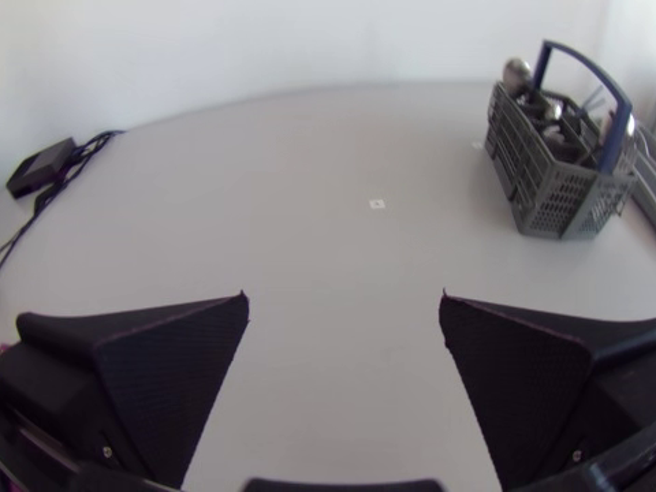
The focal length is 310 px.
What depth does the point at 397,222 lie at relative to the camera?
0.368m

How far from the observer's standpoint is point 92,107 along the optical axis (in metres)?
0.540

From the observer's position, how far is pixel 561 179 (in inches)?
10.17

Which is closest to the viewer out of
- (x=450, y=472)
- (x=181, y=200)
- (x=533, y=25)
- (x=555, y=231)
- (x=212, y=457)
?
(x=450, y=472)

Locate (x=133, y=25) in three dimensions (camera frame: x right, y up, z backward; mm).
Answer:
(-418, 446, -426)

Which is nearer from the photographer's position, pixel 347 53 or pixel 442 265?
pixel 442 265

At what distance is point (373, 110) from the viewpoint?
54.8cm

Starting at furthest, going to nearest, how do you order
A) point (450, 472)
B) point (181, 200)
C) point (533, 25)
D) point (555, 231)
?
point (533, 25)
point (181, 200)
point (555, 231)
point (450, 472)

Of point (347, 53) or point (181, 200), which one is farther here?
point (347, 53)

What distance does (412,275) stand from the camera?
0.321 metres

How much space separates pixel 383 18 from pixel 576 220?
0.534 m

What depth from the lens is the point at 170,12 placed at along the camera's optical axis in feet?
1.414

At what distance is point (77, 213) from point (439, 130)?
0.680 meters

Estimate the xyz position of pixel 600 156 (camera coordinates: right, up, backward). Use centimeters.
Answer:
(29.5, 9.1, -22.8)

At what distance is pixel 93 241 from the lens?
386 mm

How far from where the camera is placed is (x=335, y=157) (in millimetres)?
457

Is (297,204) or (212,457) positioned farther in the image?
(297,204)

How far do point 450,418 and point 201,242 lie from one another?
339 mm

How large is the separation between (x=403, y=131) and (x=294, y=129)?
0.192 m

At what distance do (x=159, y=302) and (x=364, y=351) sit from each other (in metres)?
0.234

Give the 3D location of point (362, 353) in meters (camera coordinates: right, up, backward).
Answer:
(0.031, -0.099, -0.273)

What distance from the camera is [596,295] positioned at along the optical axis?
271mm

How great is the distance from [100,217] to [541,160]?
0.635 meters
